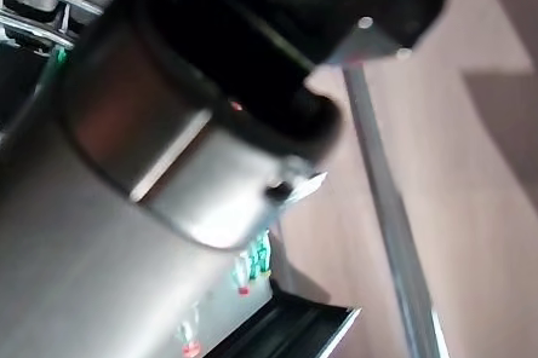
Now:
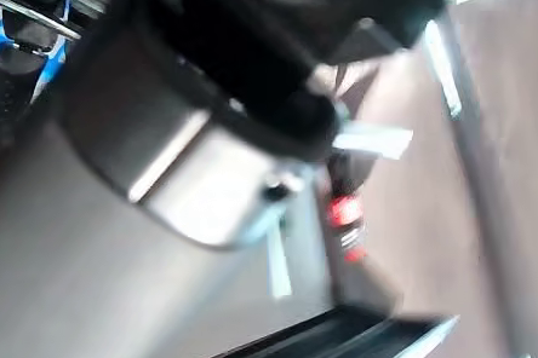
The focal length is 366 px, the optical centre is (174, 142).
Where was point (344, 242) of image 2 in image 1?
hidden
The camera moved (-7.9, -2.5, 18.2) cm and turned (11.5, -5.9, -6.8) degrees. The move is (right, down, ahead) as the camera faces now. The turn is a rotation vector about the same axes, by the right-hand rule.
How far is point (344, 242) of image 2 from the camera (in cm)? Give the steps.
Same point in image 1: hidden, so can't triangulate
Depth ~ 74.7 cm
